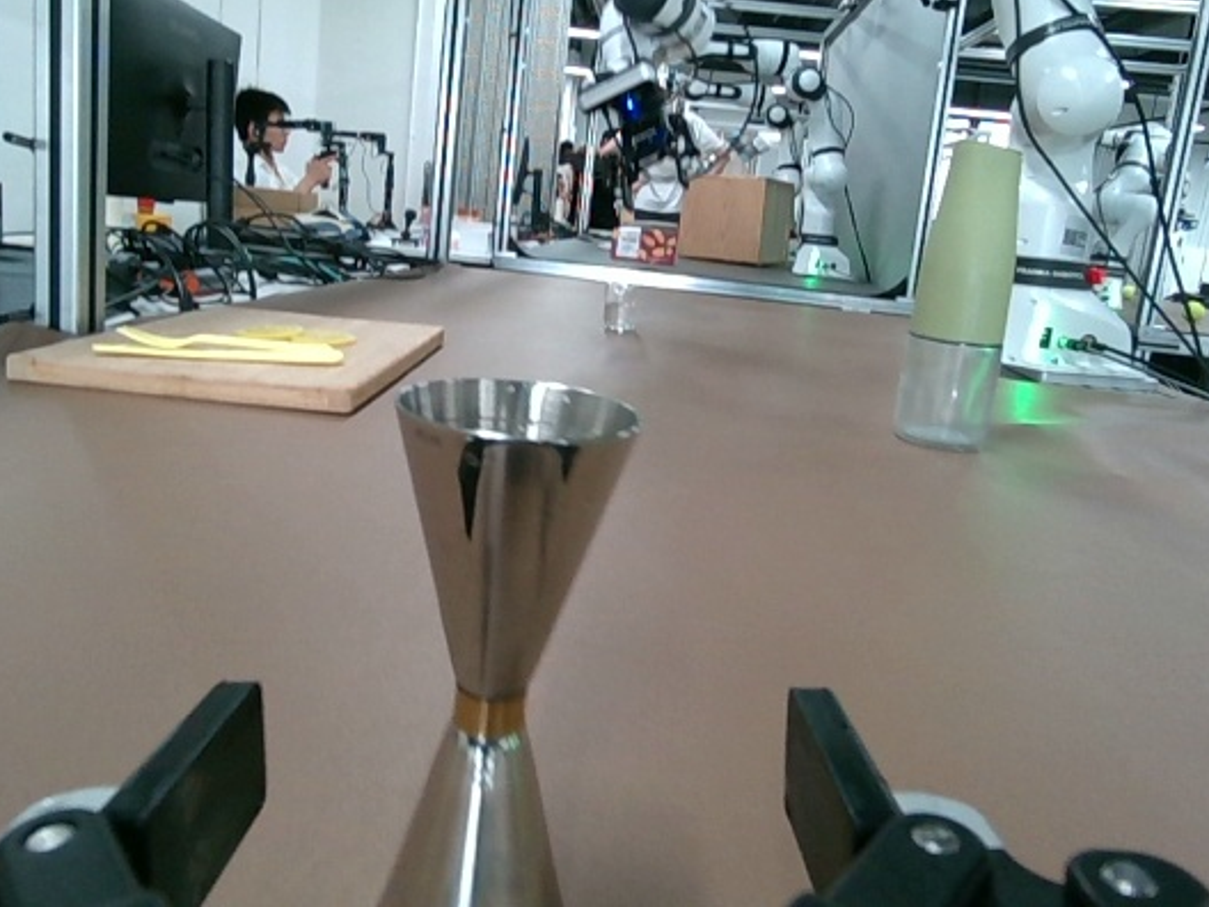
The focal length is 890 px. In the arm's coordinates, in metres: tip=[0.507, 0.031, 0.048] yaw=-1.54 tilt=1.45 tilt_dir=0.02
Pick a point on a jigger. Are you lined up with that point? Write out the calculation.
Jigger: pixel (500, 564)
Going straight down, the gripper lands at: (530, 703)
Error right in the picture ≈ -0.007 m
Error up in the picture ≈ -0.001 m
Picture right, in the arm's axes = (cos(yaw), sin(yaw)) = (cos(-1.54), sin(-1.54)) = (0.031, -1.000)
Picture up, in the arm's axes = (-sin(yaw), cos(yaw)) = (1.000, 0.031)
Move = error right × picture right + error up × picture up = -0.007 × (0.031, -1.000) + (-0.001) × (1.000, 0.031) = (-0.001, 0.007) m
Target = tip + move = (0.507, 0.031) + (-0.001, 0.007) = (0.506, 0.038) m
Length of the move = √((-0.001)² + 0.007²) = 0.007 m
Lined up (within 0.02 m)? 0.007 < 0.02, so yes
